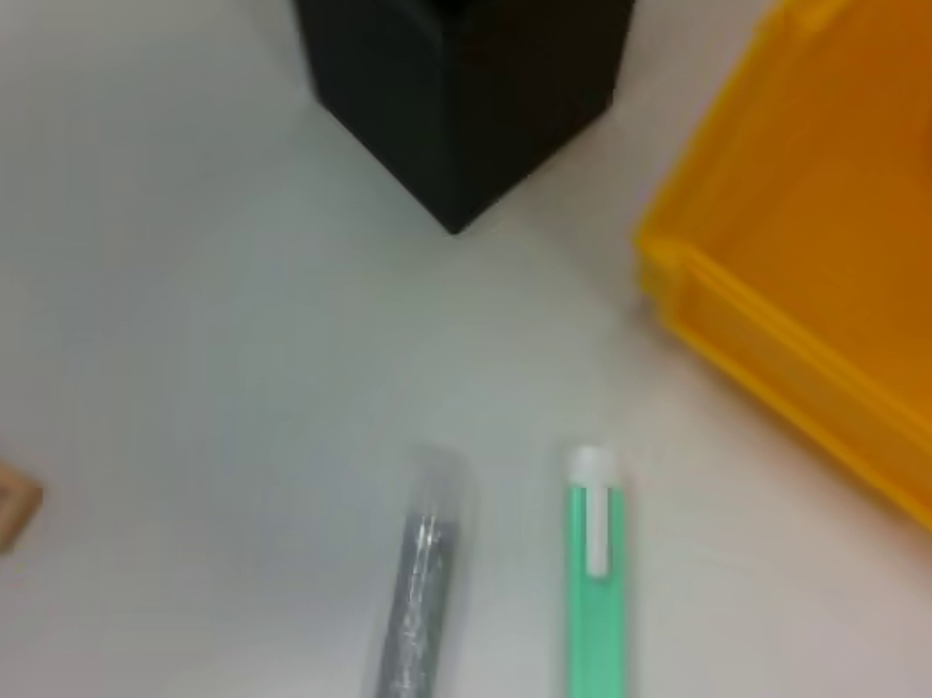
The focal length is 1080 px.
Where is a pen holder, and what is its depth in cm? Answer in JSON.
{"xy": [460, 43], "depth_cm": 26.2}
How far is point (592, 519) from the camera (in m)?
0.30
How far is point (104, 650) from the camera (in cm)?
30.2
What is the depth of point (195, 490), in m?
0.32
